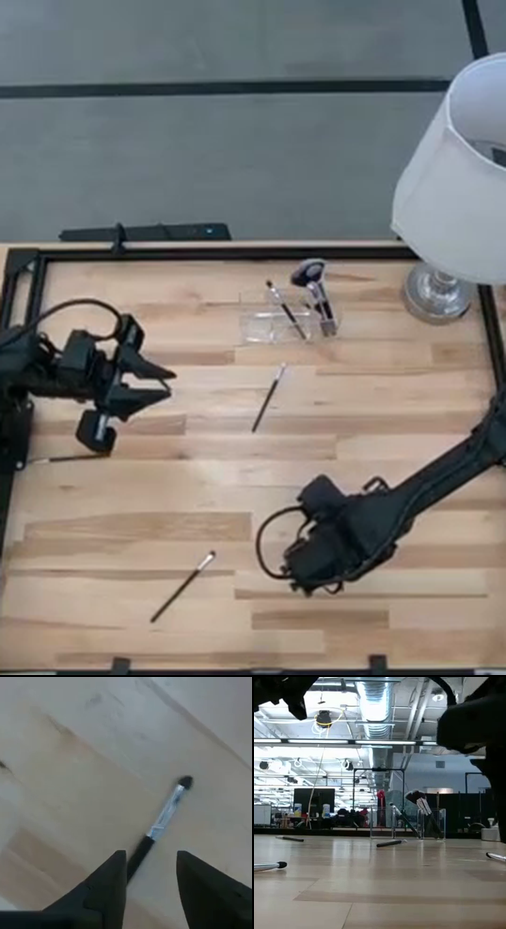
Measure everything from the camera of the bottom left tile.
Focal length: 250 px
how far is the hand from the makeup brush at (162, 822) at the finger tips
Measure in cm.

2.5 centimeters.

